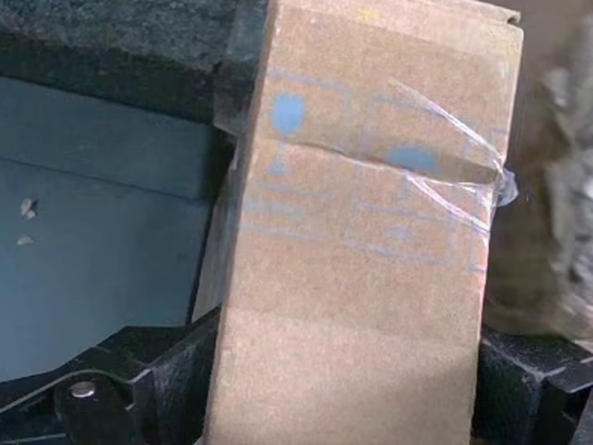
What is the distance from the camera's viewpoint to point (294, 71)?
0.129 meters

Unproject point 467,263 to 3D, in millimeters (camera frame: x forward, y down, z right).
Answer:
(129, 8, 34)

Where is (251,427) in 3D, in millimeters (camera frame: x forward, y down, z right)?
(121, 39, -9)

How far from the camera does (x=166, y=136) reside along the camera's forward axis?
0.357 metres

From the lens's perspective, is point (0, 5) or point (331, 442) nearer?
point (331, 442)

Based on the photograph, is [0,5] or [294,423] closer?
[294,423]

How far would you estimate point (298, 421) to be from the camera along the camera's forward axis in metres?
0.122

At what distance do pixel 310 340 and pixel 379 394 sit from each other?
0.017m

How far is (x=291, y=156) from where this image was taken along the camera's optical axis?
127 millimetres

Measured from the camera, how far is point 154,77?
0.308m

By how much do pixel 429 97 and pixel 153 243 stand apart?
0.254m

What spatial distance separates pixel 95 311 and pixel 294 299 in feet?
0.837

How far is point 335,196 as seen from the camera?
0.127 metres

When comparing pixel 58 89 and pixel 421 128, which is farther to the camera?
pixel 58 89

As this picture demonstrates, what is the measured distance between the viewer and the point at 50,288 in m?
0.350

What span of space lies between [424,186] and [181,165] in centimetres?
24.6

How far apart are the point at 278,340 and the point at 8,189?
272 mm

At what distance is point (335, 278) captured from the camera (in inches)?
4.95

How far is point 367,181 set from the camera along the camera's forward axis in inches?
5.05

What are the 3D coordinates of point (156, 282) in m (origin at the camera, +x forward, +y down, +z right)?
(0.360, 0.034, -0.077)

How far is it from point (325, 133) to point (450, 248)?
0.109 feet
